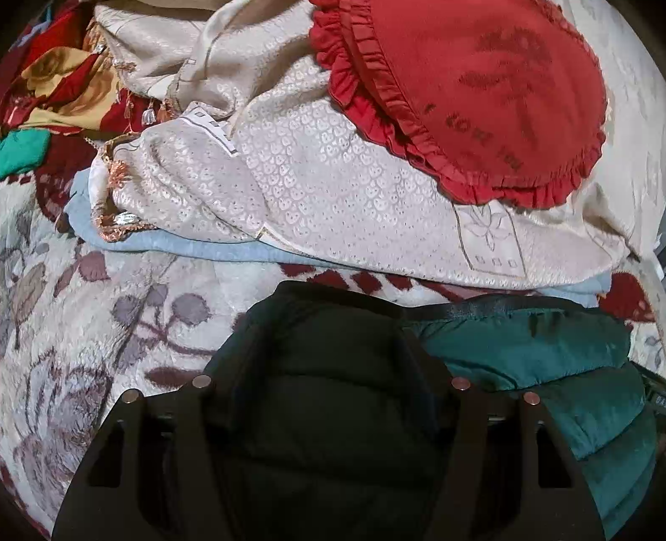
(1) Guess how far the spot at pixel 245,135 is from the lens. Report lengths in cm.
Solution: About 22.3cm.
(2) Estimate how far from the lens the spot at pixel 424,87 is. Report lengths in cm.
Solution: About 18.2cm.
(3) Work out how far the red frilled round cushion seen at 480,93 is from the spot at pixel 399,258. Report lengths in cm.
Solution: About 18.1cm.
(4) Tell me the distance from the camera to the red frilled round cushion seen at 480,93. Report lengths in cm.
Solution: About 17.1cm.
(5) Work out how far the spot at pixel 524,245 is from the camera's viewpoint. Report lengths in cm.
Solution: About 24.1cm.
(6) By how much does the camera's distance to the spot at pixel 399,258 exceed its distance to the spot at pixel 240,368 in cm?
Solution: About 12.9cm.
